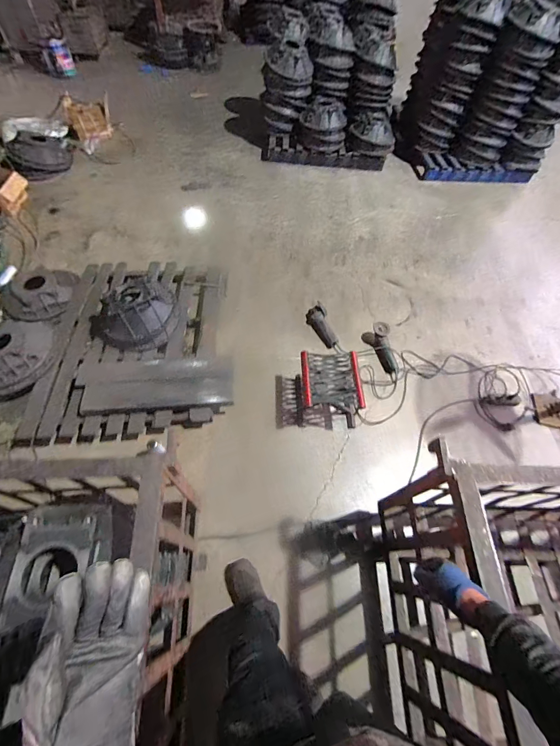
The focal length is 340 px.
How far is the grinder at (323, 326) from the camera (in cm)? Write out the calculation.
Edges: (308, 310), (338, 345)
Real size ≈ 26.8 cm
Size in pixels = √((338 - 308)² + (345 - 310)²) = 46 px
Depth = focal length × real size / size in pixels = 340 × 26.8 / 46 = 198.1 cm
